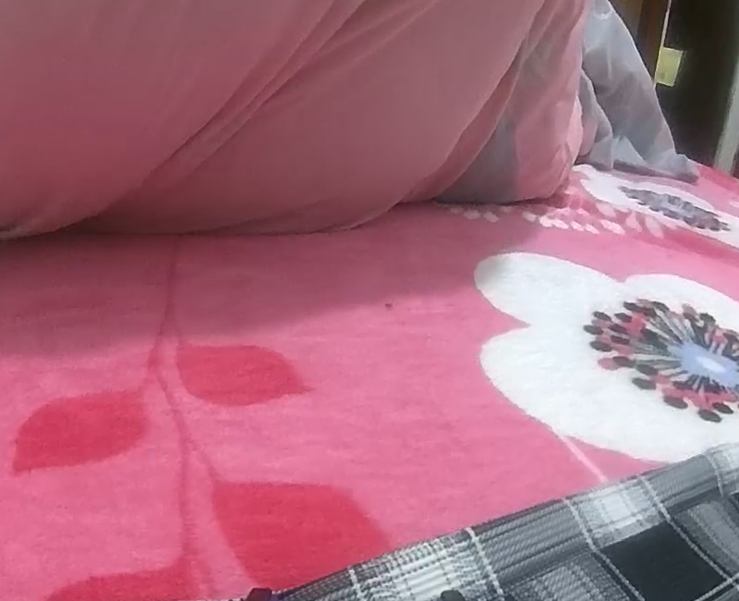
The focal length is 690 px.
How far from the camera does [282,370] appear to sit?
258mm

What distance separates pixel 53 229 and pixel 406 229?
0.669 ft

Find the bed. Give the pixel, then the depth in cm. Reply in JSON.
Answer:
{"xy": [70, 392], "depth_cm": 22.7}

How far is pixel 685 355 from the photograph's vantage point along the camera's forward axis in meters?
0.319

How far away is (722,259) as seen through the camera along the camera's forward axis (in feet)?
1.635

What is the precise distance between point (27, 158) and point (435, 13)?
19.9 cm

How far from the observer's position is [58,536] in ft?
0.536

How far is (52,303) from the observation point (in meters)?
0.288

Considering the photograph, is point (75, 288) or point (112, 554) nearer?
point (112, 554)

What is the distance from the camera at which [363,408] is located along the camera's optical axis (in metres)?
0.241

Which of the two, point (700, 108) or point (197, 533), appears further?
point (700, 108)

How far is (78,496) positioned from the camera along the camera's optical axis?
0.179m

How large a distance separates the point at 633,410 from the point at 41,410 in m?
0.224

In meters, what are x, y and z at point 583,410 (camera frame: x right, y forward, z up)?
(0.083, 0.258, -0.041)

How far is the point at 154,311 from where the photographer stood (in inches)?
11.47

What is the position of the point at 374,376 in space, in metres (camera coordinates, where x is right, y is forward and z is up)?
(0.002, 0.261, -0.029)

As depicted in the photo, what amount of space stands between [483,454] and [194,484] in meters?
0.095

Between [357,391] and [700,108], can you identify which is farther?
[700,108]
